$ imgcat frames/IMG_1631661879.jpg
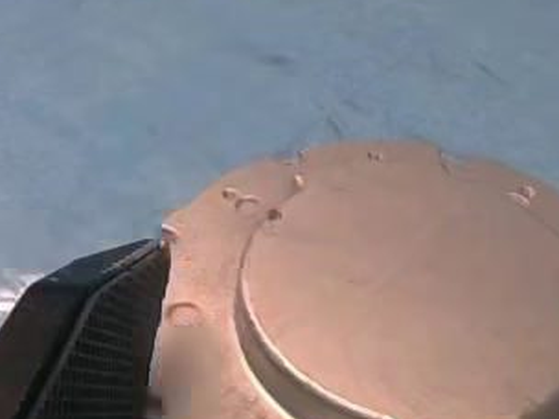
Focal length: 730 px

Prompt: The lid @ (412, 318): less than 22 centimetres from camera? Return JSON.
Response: {"estimate": true}

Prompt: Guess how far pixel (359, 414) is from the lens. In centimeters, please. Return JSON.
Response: {"estimate_cm": 8.4}

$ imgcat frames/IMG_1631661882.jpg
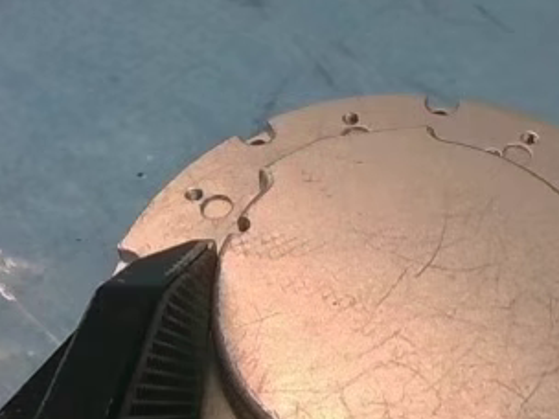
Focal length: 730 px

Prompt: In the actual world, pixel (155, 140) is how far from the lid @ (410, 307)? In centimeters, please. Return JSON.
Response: {"estimate_cm": 10.0}

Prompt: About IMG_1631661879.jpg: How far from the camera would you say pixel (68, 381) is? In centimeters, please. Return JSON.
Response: {"estimate_cm": 7.2}

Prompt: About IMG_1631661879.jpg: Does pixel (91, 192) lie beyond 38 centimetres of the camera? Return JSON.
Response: {"estimate": false}

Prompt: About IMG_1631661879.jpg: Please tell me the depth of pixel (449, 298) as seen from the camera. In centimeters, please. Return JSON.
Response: {"estimate_cm": 9.6}

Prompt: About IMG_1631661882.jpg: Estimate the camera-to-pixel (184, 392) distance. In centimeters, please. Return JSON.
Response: {"estimate_cm": 8.6}

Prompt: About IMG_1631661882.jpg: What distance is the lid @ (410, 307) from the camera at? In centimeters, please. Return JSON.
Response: {"estimate_cm": 9.3}

